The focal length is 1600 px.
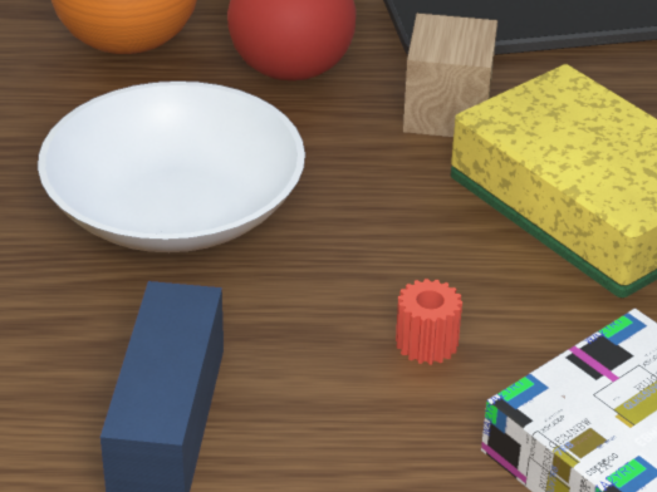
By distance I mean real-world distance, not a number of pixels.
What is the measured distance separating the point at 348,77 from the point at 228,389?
0.223 m

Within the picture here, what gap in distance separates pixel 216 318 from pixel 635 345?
0.156 metres

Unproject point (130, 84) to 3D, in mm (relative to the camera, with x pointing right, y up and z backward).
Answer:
(-96, 78, -773)

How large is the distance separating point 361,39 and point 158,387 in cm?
29.7

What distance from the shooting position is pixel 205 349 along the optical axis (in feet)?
1.909

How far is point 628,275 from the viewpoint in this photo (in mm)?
649

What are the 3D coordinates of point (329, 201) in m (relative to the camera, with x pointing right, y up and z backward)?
(0.001, 0.020, -0.704)

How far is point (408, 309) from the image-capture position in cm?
61.6

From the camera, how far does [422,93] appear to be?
731 millimetres

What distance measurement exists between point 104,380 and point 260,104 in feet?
0.526

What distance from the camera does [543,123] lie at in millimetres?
693

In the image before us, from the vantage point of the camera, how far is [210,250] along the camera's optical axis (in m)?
0.677

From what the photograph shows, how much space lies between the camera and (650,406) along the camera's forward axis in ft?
1.874

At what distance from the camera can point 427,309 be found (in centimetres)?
61.6

